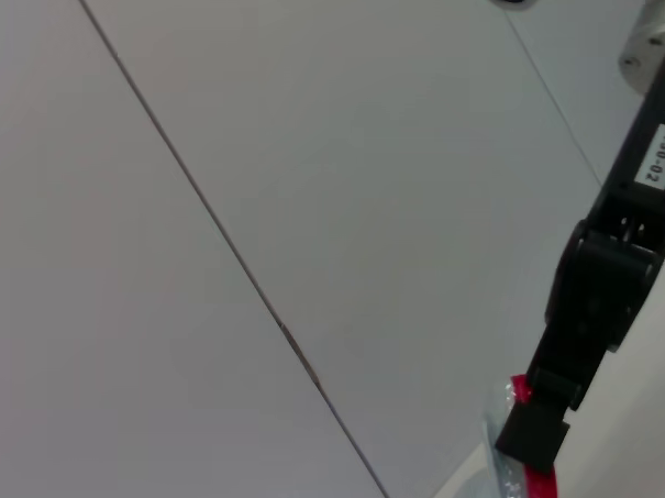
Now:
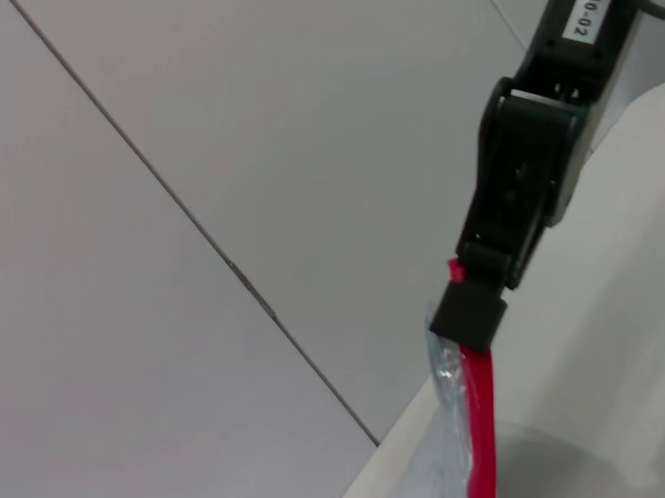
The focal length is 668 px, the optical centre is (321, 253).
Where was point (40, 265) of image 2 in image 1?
[103, 310]
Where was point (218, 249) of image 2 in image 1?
[266, 311]
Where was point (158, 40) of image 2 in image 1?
[236, 112]
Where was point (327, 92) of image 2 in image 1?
[384, 174]
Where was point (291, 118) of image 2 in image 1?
[349, 194]
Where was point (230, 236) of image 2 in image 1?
[279, 301]
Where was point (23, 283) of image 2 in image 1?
[86, 325]
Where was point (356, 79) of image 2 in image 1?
[413, 164]
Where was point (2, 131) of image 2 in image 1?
[87, 182]
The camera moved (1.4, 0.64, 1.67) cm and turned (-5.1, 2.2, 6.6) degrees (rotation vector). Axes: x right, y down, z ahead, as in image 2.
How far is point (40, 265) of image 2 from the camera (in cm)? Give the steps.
Same point in image 1: (103, 310)
Lens distortion: small
Without the rotation = (103, 310) rotated by (5.1, -2.2, -6.6) degrees = (80, 277)
Parallax in x = 80 − 40 = 40 px
Pixels from centre = 80 − 321 = -241 px
Depth = (focal length × move right − pixels from centre × move ahead) ÷ parallax = (668 × 1.4 − (-241) × 1.67) ÷ 40 = (935.2 − (-402.47)) ÷ 40 = 1337.67 ÷ 40 = 33.4 cm
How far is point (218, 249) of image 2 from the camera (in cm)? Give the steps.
Same point in image 1: (266, 311)
Lens distortion: small
Without the rotation = (266, 311) rotated by (5.1, -2.2, -6.6) degrees = (244, 259)
Parallax in x = 244 − 218 = 26 px
Pixels from centre = 244 − 321 = -77 px
Depth = (focal length × move right − pixels from centre × move ahead) ÷ parallax = (668 × 1.4 − (-77) × 1.67) ÷ 26 = (935.2 − (-128.59)) ÷ 26 = 1063.79 ÷ 26 = 40.9 cm
